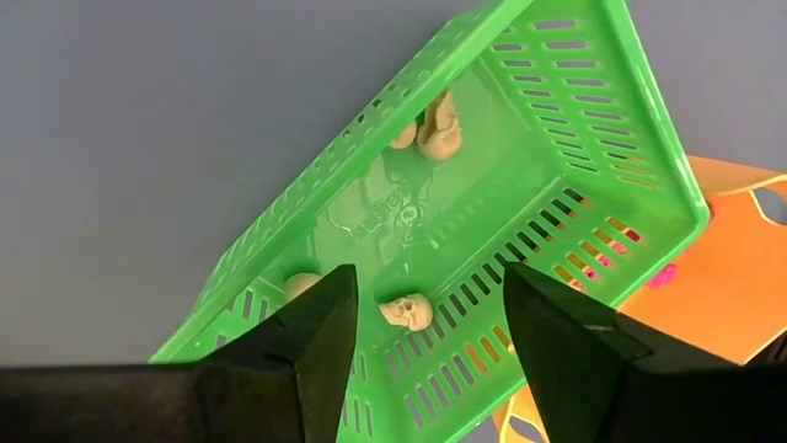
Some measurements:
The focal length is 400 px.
Operator: Say whether the green tray @ <563, 192> appears up or down from the cream skull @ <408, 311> in the image.
Robot: up
Operator: I need the green tray @ <563, 192> at the cream skull. Do I move it left or right in the picture?
Robot: left
